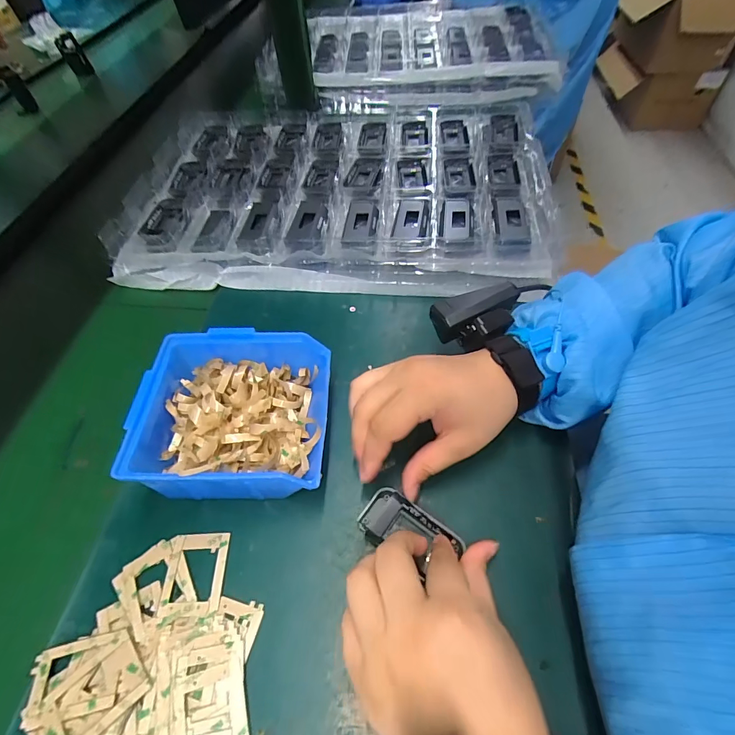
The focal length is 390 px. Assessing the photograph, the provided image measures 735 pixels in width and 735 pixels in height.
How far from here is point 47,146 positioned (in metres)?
0.851

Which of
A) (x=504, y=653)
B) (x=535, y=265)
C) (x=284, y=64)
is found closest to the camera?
(x=504, y=653)

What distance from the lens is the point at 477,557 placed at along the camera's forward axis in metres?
0.258

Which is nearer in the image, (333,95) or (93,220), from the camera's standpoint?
(333,95)

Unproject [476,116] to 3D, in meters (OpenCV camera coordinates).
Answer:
(0.149, -0.340, 0.526)

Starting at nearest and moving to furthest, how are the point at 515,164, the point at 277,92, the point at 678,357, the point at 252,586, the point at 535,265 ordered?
1. the point at 678,357
2. the point at 252,586
3. the point at 535,265
4. the point at 515,164
5. the point at 277,92

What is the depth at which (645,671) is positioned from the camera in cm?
17.0

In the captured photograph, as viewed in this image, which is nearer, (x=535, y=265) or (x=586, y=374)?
(x=586, y=374)

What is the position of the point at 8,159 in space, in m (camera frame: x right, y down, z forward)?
(-0.737, -0.426, 0.812)

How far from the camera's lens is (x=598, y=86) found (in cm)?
162.5

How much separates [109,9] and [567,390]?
2.129 metres

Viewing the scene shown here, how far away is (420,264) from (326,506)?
25.7 centimetres

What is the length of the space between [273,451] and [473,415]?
150 millimetres

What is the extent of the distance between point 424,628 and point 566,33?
3.333 feet

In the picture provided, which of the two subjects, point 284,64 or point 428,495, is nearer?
point 428,495

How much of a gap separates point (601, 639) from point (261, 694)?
0.646 ft

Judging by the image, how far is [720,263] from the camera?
0.267 meters

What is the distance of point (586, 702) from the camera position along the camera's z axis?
0.751 ft

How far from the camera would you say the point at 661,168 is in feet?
5.003

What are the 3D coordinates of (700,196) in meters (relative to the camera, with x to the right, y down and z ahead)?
(1.306, -0.669, 1.507)

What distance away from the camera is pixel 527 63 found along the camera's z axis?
1.937ft

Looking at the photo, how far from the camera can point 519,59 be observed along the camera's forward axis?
59.8 centimetres

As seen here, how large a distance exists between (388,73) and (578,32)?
17.92 inches
